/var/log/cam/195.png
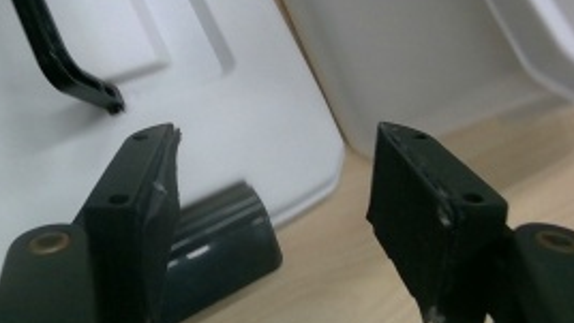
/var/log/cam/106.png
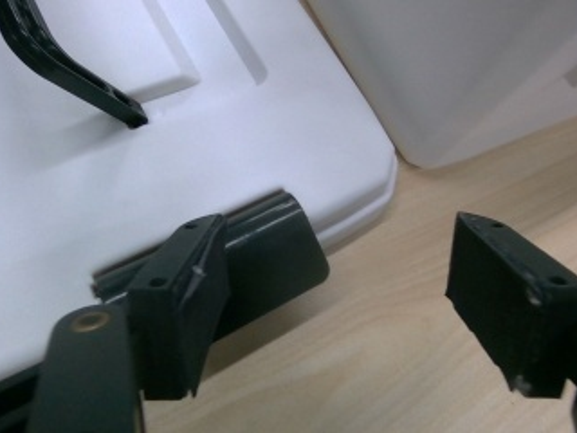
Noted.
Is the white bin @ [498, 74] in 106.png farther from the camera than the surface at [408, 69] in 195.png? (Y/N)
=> N.
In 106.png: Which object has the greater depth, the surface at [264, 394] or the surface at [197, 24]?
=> The surface at [197, 24].
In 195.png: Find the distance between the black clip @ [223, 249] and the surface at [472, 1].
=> 12.0 cm.
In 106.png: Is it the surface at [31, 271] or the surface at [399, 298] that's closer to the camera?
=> The surface at [31, 271].
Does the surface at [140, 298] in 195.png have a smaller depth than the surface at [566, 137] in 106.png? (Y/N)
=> Y.
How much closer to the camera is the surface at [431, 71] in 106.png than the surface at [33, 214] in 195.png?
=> 2.9 cm.
